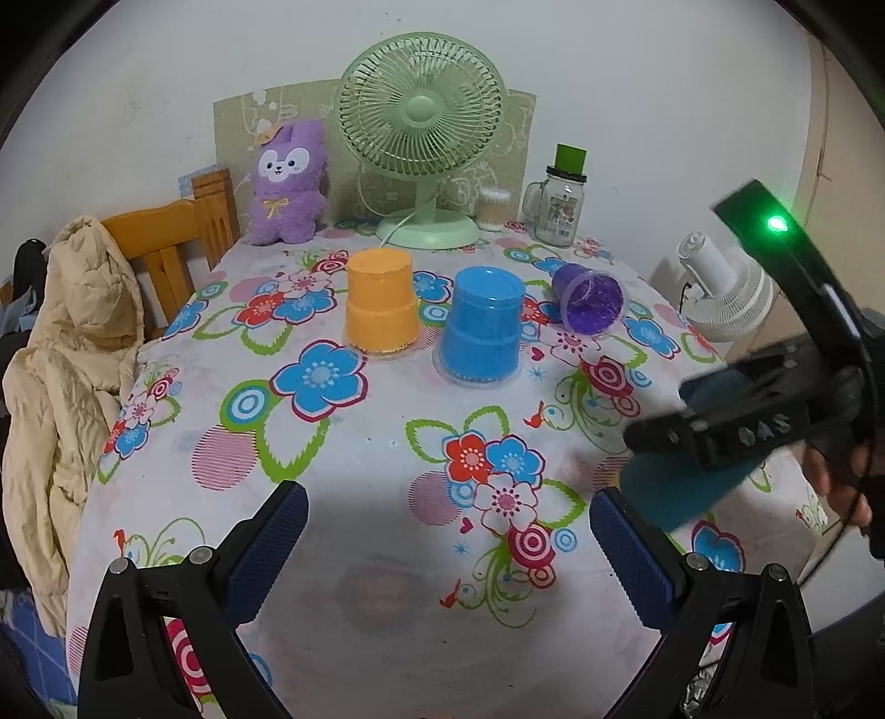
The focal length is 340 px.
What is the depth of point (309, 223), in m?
0.478
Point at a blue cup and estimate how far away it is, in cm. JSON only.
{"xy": [482, 331], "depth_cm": 24.1}
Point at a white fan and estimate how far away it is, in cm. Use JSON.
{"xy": [724, 287], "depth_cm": 58.7}
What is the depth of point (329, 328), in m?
0.319
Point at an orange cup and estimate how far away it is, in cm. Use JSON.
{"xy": [381, 307], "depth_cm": 25.8}
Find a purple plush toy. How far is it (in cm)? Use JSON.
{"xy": [287, 182], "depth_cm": 41.9}
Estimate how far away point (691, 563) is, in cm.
6.1
